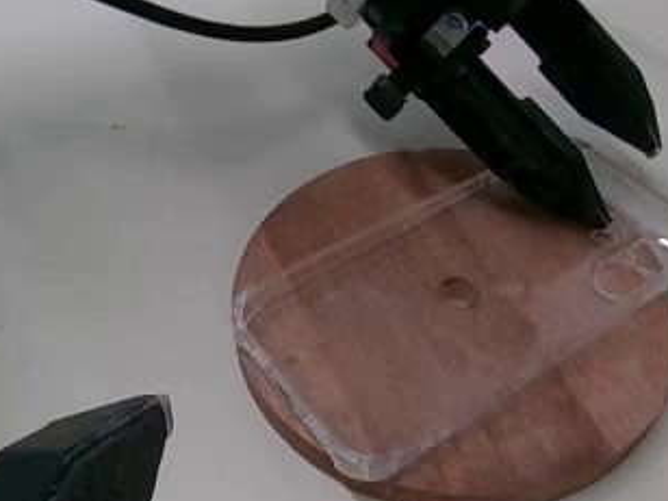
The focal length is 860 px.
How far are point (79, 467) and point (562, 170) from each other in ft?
0.779

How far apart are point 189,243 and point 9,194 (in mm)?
71

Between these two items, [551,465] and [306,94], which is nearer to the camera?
[551,465]

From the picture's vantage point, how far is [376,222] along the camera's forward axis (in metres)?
0.298

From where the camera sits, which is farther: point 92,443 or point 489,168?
point 489,168

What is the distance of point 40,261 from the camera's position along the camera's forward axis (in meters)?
0.299

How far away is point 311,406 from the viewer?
0.248 metres

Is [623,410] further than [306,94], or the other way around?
[306,94]

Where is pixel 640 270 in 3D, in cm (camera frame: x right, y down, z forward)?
(10.4, 0.6, 28.4)

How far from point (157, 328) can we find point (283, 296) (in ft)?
0.141

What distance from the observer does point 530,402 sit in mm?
248

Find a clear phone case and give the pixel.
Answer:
[463, 311]

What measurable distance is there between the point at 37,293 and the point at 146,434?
211mm

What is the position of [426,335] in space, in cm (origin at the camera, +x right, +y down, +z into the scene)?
(2.9, 2.6, 26.5)

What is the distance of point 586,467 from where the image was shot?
0.768 ft

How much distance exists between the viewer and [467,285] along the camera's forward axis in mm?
279

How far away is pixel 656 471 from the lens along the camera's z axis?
0.245m

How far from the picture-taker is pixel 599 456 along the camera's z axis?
0.236 metres
